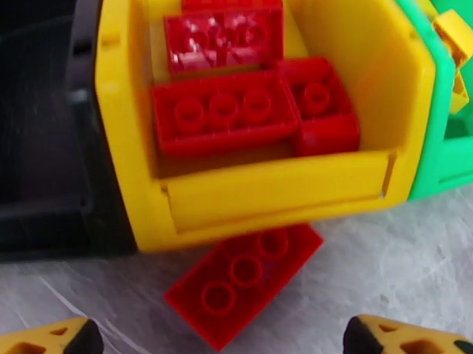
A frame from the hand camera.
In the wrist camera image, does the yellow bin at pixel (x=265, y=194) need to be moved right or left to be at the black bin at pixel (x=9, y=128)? left
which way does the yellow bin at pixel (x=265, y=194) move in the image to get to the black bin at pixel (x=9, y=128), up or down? up
